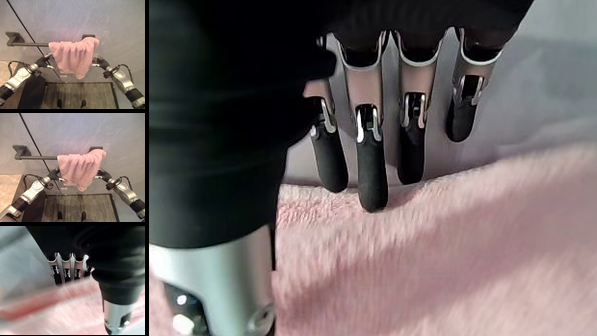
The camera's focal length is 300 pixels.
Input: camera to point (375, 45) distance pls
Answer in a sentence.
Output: That's 4.2 inches.
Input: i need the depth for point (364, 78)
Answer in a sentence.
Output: I'd say 4.8 inches.
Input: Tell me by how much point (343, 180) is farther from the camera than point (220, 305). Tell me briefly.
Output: 2.5 inches.
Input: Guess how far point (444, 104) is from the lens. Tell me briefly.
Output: Estimated at 5.9 inches.
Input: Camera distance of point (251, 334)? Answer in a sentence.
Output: The camera is 3.1 inches from point (251, 334).
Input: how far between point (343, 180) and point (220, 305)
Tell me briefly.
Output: 2.8 inches
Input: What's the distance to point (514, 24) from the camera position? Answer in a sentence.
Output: It's about 3.4 inches away.
